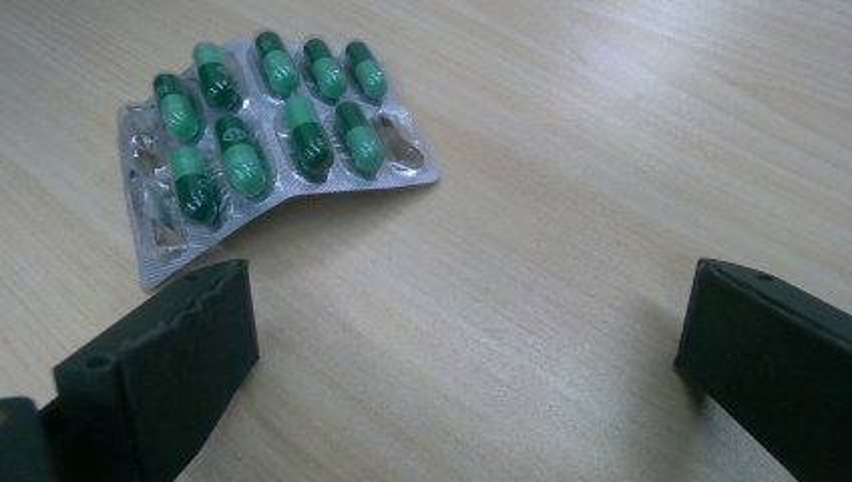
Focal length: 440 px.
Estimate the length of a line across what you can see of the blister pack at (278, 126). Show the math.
Physical span ≈ 7.2 cm
Opposite edges: (124, 185), (387, 85)
Apparent span = √((387 − 124)² + (185 − 85)²) = 281 px
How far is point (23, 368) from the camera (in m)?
0.095
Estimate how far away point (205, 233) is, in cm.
9.6
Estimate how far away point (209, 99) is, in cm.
10.4
